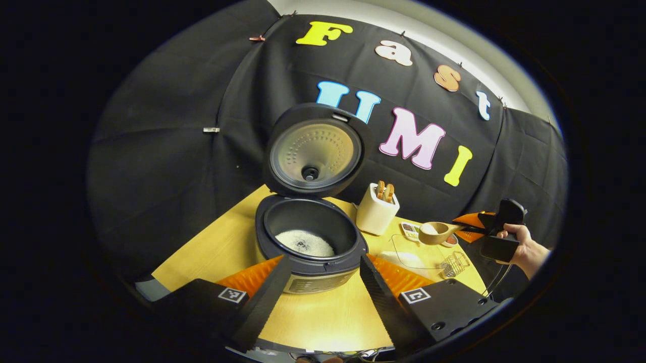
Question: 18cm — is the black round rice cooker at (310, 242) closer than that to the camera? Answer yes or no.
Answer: No.

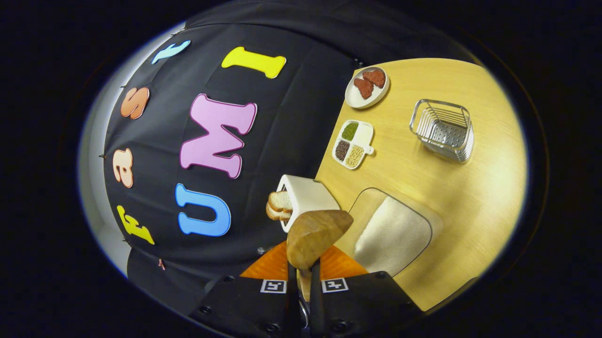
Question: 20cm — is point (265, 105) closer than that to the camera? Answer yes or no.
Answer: No.

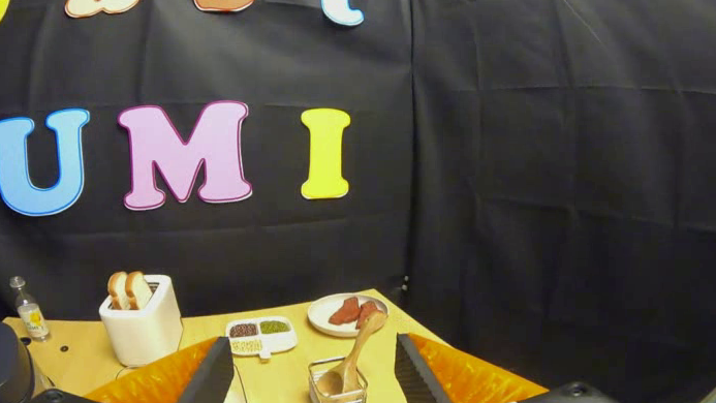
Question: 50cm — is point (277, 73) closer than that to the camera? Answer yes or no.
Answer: No.

